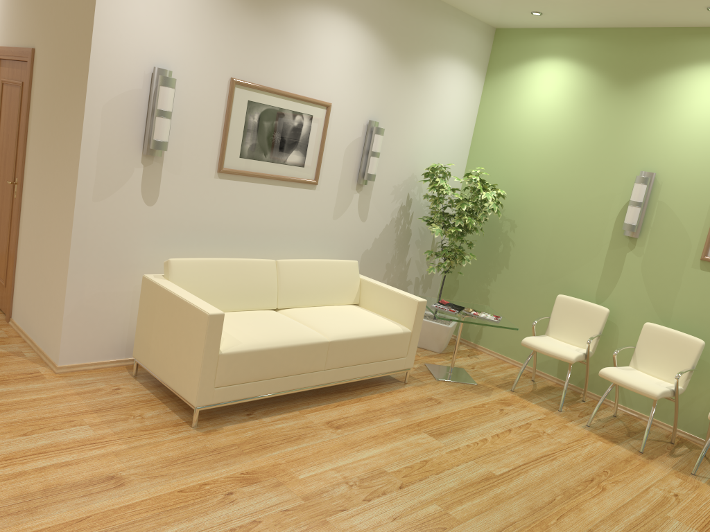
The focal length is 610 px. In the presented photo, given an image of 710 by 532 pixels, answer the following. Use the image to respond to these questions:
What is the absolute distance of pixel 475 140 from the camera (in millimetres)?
6651

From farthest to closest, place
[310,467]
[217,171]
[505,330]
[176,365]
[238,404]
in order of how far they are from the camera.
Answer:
[505,330], [217,171], [238,404], [176,365], [310,467]

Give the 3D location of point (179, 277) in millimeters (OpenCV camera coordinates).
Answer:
(-1203, 78, 4210)

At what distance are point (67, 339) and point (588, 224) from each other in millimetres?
4527

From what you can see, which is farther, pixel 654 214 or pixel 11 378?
pixel 654 214

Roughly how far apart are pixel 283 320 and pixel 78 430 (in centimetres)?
157

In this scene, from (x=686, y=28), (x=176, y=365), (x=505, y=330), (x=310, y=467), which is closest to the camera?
(x=310, y=467)

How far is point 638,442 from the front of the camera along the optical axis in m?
4.88

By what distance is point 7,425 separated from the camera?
3.41 metres

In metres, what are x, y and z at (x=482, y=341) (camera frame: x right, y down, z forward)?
(1.37, 0.81, 6.58)

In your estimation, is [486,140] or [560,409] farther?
[486,140]

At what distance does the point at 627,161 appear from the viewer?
217 inches

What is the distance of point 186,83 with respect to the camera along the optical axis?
4266 millimetres

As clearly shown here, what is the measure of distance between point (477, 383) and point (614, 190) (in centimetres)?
216

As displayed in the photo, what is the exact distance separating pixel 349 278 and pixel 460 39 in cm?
273

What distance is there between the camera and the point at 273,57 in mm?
4697

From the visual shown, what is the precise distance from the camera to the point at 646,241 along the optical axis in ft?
17.7

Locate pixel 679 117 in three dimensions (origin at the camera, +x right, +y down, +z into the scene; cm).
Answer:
(275, -126, 521)

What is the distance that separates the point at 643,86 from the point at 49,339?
5.25 meters

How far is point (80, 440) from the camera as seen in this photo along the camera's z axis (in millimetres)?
3392

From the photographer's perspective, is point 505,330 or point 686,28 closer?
point 686,28

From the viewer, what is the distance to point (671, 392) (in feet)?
15.5

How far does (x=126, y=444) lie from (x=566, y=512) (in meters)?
2.56
